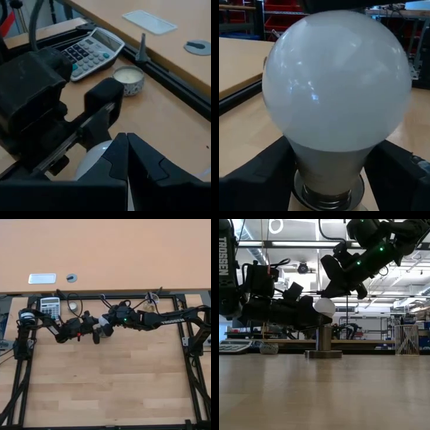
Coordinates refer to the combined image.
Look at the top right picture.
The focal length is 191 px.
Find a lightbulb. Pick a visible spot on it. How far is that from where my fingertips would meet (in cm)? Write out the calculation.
Where the fingertips would meet: at (328, 140), depth ≈ 11.0 cm
Lightbulb: at (337, 82), depth ≈ 5.6 cm
Ahead = object depth − fingertip depth = 5.6 − 11.0 = -5.4 cm
Right of the fingertips ≈ -0.2 cm
Down from the fingertips ≈ -2.6 cm
Straight-line distance = √(ahead² + right² + down²) = √((-5.4)² + (-0.2)² + (-2.6)²) = 6.0 cm
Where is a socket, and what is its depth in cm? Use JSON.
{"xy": [327, 196], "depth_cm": 9.5}
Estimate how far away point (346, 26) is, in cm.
6.1
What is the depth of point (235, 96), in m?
0.35
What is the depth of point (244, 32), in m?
3.61
